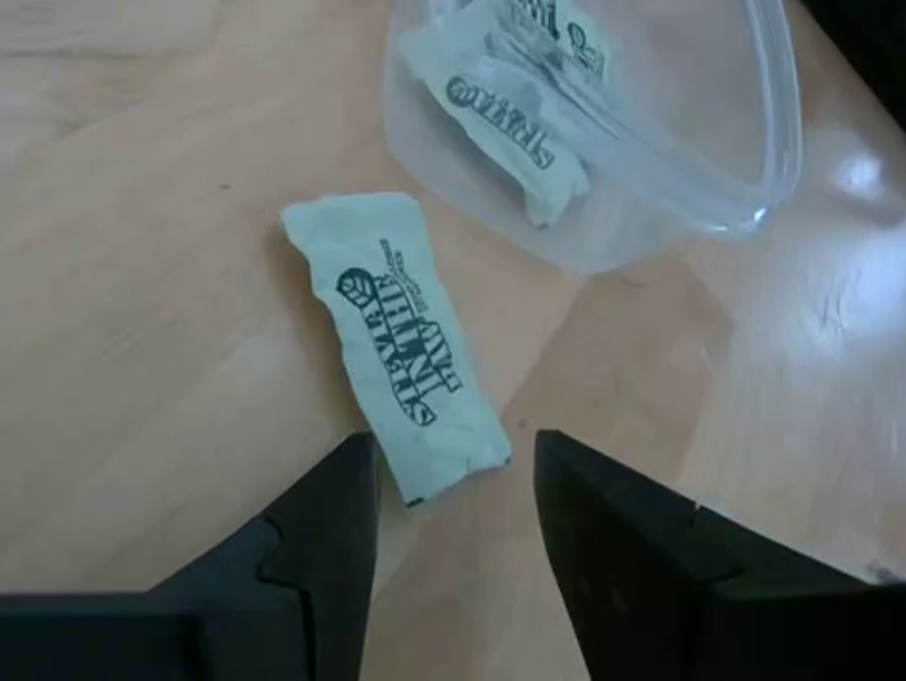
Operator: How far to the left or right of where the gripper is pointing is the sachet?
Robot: From here, 0.9 centimeters left.
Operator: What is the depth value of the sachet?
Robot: I'd say 11.3 centimeters.
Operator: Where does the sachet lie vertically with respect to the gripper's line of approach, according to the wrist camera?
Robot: A correction of 1.6 centimeters up.
